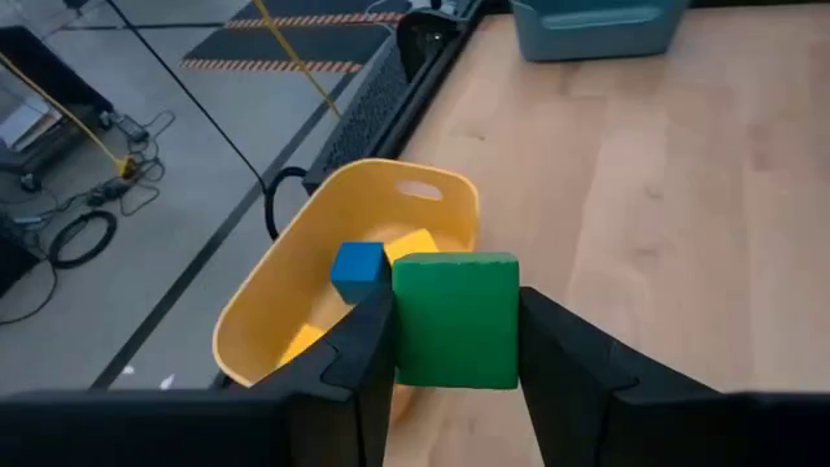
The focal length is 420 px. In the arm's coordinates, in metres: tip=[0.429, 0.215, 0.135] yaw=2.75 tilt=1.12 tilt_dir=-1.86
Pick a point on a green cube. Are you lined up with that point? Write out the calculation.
Green cube: pixel (455, 322)
Spot straight below the gripper: (457, 310)
Error right in the image ≈ 0.001 m
Error up in the image ≈ -0.010 m
Image right, in the arm's axes = (cos(yaw), sin(yaw)) = (cos(2.75), sin(2.75)) = (-0.924, 0.382)
Image up, in the arm's axes = (-sin(yaw), cos(yaw)) = (-0.382, -0.924)
Move = error right × image right + error up × image up = 0.001 × (-0.924, 0.382) + (-0.010) × (-0.382, -0.924) = (0.003, 0.010) m
New position = tip + move = (0.429, 0.215) + (0.003, 0.010) = (0.432, 0.225) m
Distance to move = √(0.003² + 0.010²) = 0.010 m
Lined up (within 0.02 m)? 0.010 < 0.02, so yes
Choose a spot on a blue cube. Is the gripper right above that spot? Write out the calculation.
Blue cube: pixel (357, 265)
Spot straight below the gripper: (457, 310)
Error right in the image ≈ -0.069 m
Error up in the image ≈ 0.101 m
Image right, in the arm's axes = (cos(yaw), sin(yaw)) = (cos(2.75), sin(2.75)) = (-0.924, 0.382)
Image up, in the arm's axes = (-sin(yaw), cos(yaw)) = (-0.382, -0.924)
Move = error right × image right + error up × image up = -0.069 × (-0.924, 0.382) + 0.101 × (-0.382, -0.924) = (0.025, -0.120) m
New position = tip + move = (0.429, 0.215) + (0.025, -0.120) = (0.454, 0.095) m
Distance to move = √(0.025² + (-0.120)²) = 0.123 m
Lined up (within 0.02 m)? 0.123 ≥ 0.02, so no
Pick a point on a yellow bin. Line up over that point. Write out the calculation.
Yellow bin: pixel (301, 292)
Spot straight below the gripper: (457, 310)
Error right in the image ≈ -0.107 m
Error up in the image ≈ 0.094 m
Image right, in the arm's axes = (cos(yaw), sin(yaw)) = (cos(2.75), sin(2.75)) = (-0.924, 0.382)
Image up, in the arm's axes = (-sin(yaw), cos(yaw)) = (-0.382, -0.924)
Move = error right × image right + error up × image up = -0.107 × (-0.924, 0.382) + 0.094 × (-0.382, -0.924) = (0.063, -0.128) m
New position = tip + move = (0.429, 0.215) + (0.063, -0.128) = (0.492, 0.087) m
Distance to move = √(0.063² + (-0.128)²) = 0.143 m
Lined up before the move (within 0.02 m)? 0.143 ≥ 0.02, so no
